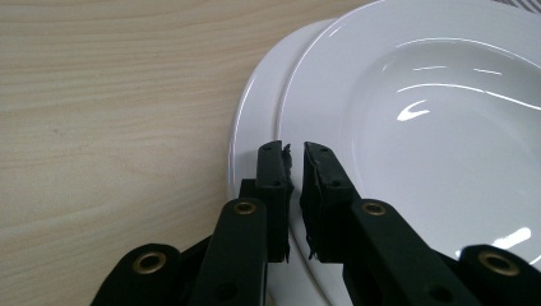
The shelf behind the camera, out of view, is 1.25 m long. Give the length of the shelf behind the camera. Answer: 1.25 m
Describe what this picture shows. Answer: A black two-fingered gripper is positioned over the edges of two stacked, glossy white plates on a light wood-grain surface.
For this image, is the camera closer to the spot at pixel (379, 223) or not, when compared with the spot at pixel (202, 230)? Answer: yes
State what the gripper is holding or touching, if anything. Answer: The gripper's fingers are at the rim of the upper white plate, but it isn't clear whether they're gripping it.
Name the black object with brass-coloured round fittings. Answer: a robot gripper
